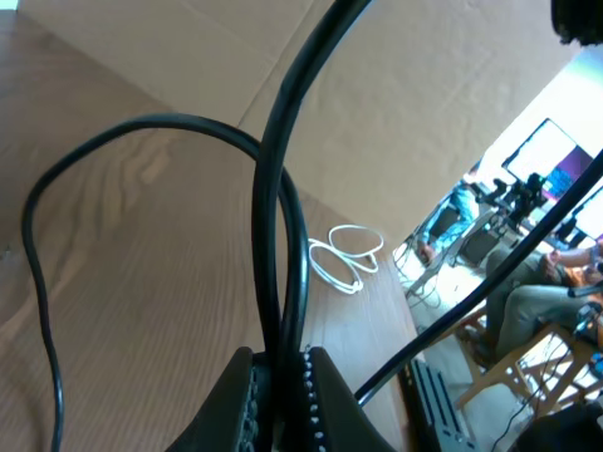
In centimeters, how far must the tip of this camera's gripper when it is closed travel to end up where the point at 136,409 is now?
24.1

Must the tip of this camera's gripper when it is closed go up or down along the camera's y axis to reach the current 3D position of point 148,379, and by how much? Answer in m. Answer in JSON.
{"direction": "down", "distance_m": 0.085}

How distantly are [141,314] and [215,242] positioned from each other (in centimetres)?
16.3

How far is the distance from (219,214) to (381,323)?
0.923 ft

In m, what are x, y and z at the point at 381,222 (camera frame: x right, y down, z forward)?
(0.162, -0.006, 0.844)

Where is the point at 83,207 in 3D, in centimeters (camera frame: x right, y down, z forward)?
(-22.2, -1.9, 40.4)

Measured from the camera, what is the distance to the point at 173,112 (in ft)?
2.40

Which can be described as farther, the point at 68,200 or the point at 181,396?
the point at 68,200

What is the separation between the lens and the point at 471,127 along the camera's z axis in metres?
0.75

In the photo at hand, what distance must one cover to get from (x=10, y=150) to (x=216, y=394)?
45.3cm

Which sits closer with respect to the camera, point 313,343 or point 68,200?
point 68,200

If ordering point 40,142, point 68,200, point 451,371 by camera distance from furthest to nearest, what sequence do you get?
point 451,371 > point 40,142 > point 68,200

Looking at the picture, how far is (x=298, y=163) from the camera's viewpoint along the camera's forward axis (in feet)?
2.58

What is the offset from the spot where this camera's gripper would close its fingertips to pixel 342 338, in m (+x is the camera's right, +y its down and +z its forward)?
(0.056, 0.106, 0.416)

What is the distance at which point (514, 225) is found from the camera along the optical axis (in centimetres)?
219.3

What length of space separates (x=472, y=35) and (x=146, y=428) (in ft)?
2.35

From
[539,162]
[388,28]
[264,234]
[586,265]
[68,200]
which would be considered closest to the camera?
[264,234]

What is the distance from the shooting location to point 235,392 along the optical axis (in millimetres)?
70

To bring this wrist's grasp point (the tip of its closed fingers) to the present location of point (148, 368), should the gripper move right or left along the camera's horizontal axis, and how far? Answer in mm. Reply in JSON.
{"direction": "left", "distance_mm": 115}

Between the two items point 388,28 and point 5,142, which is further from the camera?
point 388,28

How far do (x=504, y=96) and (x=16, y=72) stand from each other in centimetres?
75.9

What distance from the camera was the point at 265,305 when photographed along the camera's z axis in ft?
0.30

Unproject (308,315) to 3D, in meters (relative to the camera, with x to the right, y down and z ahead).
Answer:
(0.008, 0.110, 0.502)

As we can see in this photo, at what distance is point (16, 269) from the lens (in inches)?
12.13

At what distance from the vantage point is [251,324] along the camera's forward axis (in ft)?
1.40

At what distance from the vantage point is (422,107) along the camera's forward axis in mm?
734

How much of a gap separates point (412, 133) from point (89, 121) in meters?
0.54
